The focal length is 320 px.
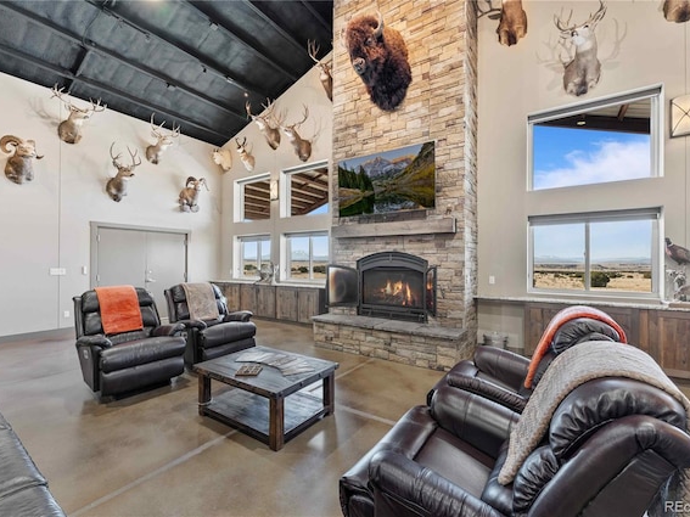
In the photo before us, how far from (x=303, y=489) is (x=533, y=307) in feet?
12.0

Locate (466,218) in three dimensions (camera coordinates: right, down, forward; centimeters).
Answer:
(174, -57, 456)

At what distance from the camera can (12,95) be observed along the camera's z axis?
5.65m

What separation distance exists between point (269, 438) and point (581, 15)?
630cm

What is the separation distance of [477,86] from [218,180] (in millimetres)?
6675

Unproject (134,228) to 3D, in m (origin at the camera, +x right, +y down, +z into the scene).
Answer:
(-4.53, -0.66, 7.12)

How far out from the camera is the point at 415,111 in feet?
16.1

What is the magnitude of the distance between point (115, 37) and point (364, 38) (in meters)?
4.28

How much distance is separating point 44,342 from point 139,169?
376 cm

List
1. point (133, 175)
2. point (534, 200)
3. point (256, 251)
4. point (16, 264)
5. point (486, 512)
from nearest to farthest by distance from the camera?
1. point (486, 512)
2. point (534, 200)
3. point (16, 264)
4. point (133, 175)
5. point (256, 251)

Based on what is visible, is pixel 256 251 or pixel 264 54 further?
pixel 256 251

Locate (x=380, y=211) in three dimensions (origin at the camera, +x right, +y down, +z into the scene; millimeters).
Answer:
(572, -758, 5145)

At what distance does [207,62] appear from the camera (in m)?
6.42

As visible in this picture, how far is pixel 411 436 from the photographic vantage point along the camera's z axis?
1.71 metres

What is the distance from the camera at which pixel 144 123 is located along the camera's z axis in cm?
729

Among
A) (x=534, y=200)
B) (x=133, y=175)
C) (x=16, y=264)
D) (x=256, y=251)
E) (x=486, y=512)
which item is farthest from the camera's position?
(x=256, y=251)

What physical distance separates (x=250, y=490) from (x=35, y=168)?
6.85 metres

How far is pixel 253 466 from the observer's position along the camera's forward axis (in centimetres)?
225

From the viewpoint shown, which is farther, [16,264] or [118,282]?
[118,282]

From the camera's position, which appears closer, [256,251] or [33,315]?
[33,315]

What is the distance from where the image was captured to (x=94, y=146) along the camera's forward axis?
21.6 ft

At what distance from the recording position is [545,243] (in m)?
4.69

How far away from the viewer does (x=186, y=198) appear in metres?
7.91
